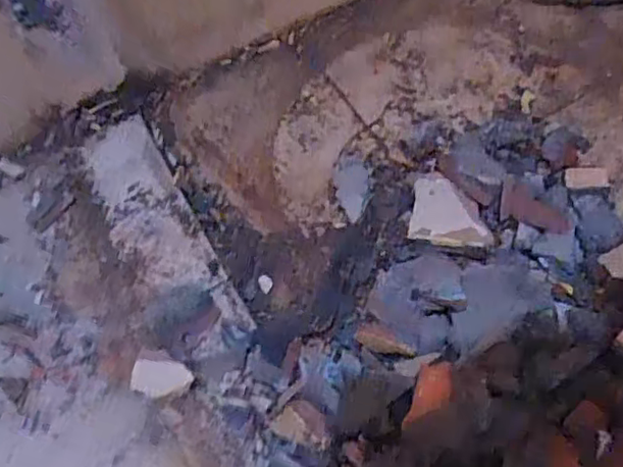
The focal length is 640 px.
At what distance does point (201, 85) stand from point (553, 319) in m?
0.480

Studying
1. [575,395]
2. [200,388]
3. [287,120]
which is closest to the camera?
[575,395]

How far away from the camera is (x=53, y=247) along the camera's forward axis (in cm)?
67.7

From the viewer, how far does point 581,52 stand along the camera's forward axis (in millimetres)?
774

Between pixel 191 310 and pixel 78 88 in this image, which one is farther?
pixel 78 88

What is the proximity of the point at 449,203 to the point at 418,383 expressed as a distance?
0.196 metres

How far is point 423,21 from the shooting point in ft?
2.711

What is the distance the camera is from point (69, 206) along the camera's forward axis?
0.700 meters

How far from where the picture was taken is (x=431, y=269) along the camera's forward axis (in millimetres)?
600

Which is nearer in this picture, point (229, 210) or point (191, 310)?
point (191, 310)

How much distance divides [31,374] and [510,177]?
50.7 centimetres

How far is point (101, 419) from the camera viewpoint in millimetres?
587

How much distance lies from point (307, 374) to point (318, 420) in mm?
51

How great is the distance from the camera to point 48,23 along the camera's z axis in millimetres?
650

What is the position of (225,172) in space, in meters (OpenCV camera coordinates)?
(-0.096, -0.068, 0.721)

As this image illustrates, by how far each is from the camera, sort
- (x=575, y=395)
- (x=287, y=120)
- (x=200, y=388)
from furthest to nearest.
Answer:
(x=287, y=120) → (x=200, y=388) → (x=575, y=395)

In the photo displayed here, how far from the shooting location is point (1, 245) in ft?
2.243

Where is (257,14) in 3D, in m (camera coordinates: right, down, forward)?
(-0.066, -0.270, 0.789)

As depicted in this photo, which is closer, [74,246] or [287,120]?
[74,246]

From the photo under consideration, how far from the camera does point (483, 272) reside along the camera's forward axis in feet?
1.982

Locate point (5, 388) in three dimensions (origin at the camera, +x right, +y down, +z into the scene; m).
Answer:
(-0.283, 0.144, 0.602)

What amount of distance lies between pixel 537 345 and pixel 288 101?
1.327 ft

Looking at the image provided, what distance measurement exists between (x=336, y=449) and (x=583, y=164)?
0.404m
